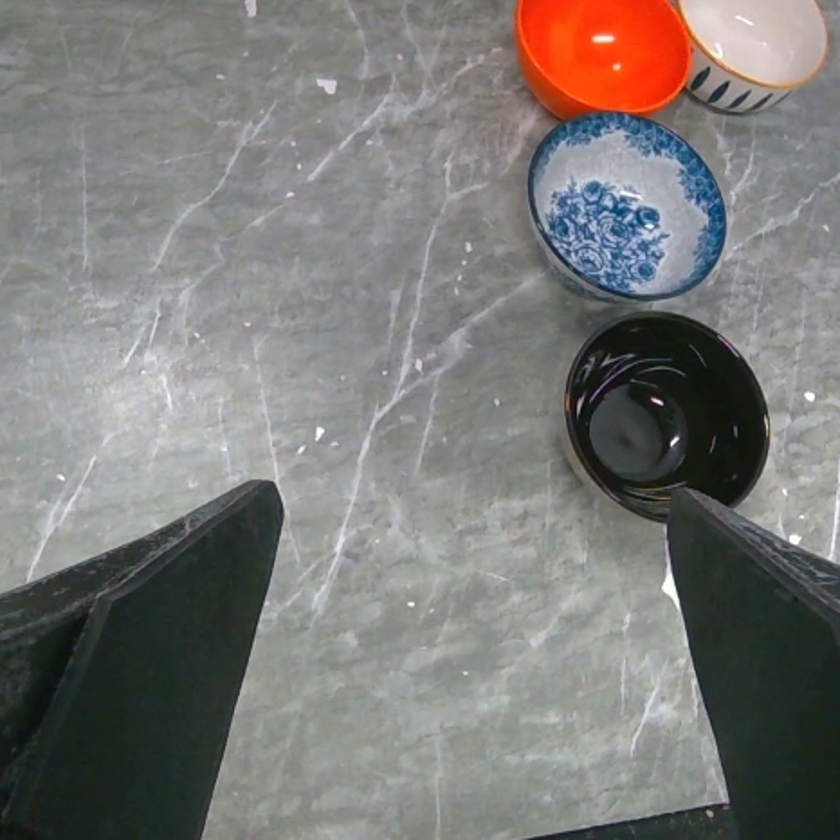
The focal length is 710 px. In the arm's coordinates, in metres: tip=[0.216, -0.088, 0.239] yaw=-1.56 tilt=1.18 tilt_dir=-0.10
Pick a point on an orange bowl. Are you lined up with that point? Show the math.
Orange bowl: pixel (601, 38)
Spot straight below the gripper: (372, 576)
Gap right in the picture ≈ 0.130 m
Gap up in the picture ≈ 0.347 m
Picture right, in the arm's axes = (cos(yaw), sin(yaw)) = (cos(-1.56), sin(-1.56)) = (0.011, -1.000)
Picture up, in the arm's axes = (-sin(yaw), cos(yaw)) = (1.000, 0.011)
Move = gap right × picture right + gap up × picture up = 0.130 × (0.011, -1.000) + 0.347 × (1.000, 0.011) = (0.348, -0.126) m
Target = tip + move = (0.216, -0.088) + (0.348, -0.126) = (0.564, -0.214) m
Length of the move = √(0.348² + (-0.126)²) = 0.370 m
Lined up (within 0.02 m)? 0.370 ≥ 0.02, so no
